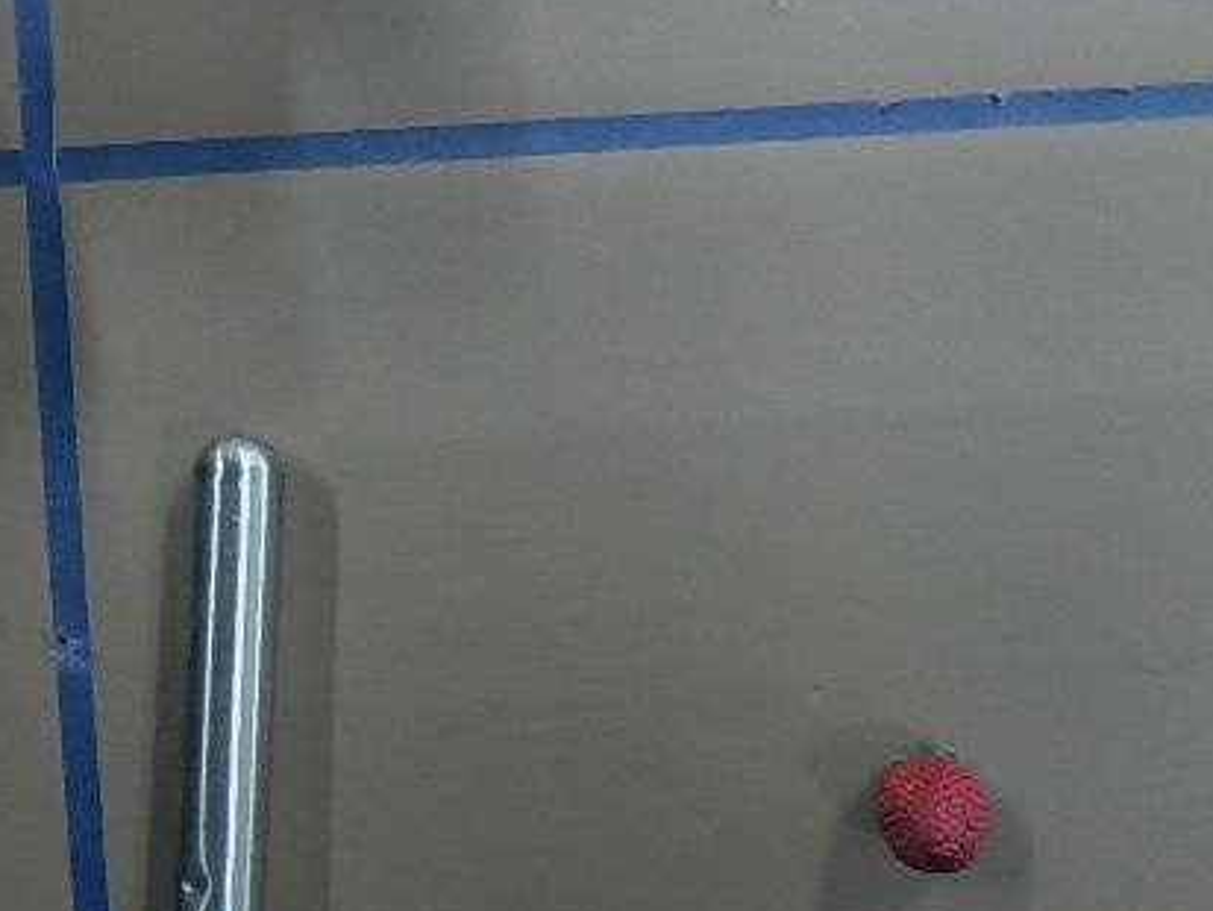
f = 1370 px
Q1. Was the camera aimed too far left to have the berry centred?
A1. yes

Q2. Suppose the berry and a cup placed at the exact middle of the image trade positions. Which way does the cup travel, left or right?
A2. right

